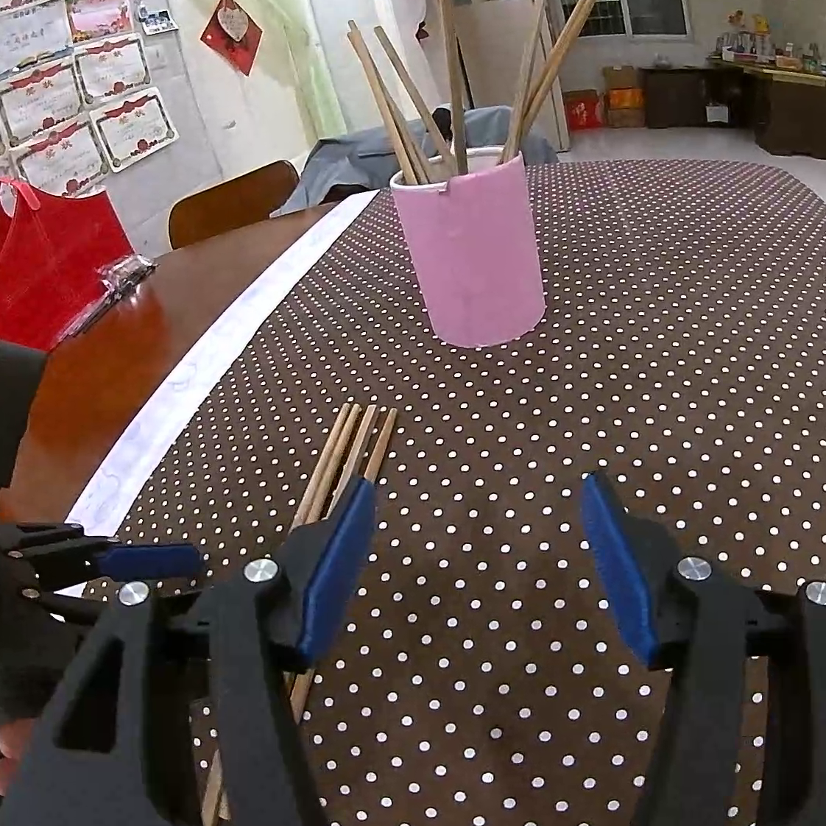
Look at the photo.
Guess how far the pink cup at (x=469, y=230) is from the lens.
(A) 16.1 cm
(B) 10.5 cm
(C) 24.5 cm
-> C
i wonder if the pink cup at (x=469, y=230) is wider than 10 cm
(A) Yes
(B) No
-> B
